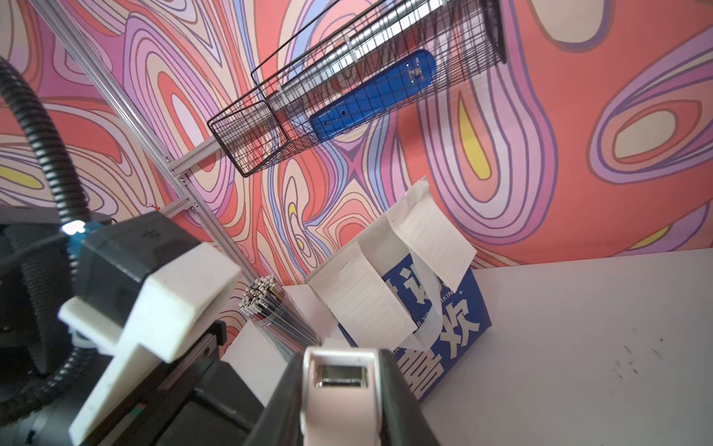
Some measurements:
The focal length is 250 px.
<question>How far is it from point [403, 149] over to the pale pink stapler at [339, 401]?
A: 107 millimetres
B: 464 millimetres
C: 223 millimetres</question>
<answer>B: 464 millimetres</answer>
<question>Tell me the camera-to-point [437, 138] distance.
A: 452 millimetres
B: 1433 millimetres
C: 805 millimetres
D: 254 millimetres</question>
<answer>A: 452 millimetres</answer>
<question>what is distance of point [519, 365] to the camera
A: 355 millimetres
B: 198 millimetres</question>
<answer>A: 355 millimetres</answer>
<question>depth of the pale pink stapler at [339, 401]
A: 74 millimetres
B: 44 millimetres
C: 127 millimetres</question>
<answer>A: 74 millimetres</answer>
